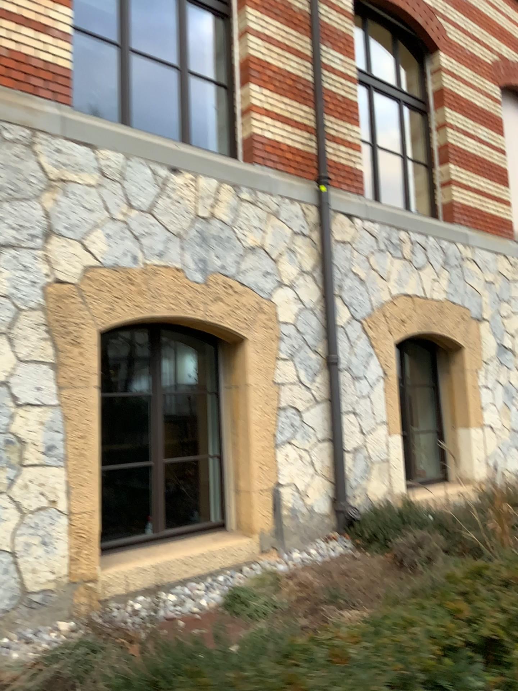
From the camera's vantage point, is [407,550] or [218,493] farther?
[218,493]

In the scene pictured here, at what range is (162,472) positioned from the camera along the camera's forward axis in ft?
15.2

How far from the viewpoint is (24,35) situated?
13.2 ft

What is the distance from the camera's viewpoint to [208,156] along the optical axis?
4.89 metres

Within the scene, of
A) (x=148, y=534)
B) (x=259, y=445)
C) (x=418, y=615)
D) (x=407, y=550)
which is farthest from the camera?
(x=259, y=445)

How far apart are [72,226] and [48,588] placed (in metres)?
2.39

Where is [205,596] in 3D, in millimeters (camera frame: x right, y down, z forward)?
(-353, 1727, 3812)

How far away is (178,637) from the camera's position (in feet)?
7.79

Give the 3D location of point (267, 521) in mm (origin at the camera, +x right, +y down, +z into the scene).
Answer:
(76, 1509, 4707)

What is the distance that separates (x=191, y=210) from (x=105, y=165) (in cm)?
78

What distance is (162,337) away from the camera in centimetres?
481

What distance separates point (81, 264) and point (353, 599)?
2897mm

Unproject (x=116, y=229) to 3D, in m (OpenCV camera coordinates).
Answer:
(-1.04, -0.80, 4.20)

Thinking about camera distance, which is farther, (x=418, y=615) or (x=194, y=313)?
(x=194, y=313)

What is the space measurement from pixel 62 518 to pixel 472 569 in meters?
2.81

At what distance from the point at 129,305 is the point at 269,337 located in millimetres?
1315

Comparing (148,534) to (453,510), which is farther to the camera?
(453,510)

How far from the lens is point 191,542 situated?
4.47m

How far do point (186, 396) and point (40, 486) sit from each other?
1.55 meters

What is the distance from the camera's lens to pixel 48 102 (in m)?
4.05

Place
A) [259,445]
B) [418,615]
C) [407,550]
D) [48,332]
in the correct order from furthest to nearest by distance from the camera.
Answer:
[259,445]
[407,550]
[48,332]
[418,615]

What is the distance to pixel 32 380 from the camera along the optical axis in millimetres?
3688

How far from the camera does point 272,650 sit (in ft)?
4.26
